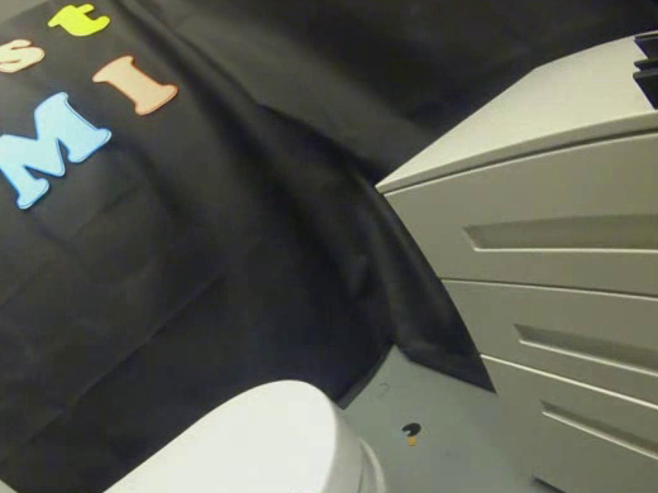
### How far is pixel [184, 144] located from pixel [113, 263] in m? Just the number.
0.464

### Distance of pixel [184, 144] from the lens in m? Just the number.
1.166

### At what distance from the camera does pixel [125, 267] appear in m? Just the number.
1.014

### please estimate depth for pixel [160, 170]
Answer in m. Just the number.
1.125

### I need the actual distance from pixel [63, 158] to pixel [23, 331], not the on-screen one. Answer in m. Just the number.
0.598

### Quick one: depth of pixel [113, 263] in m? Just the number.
1.002

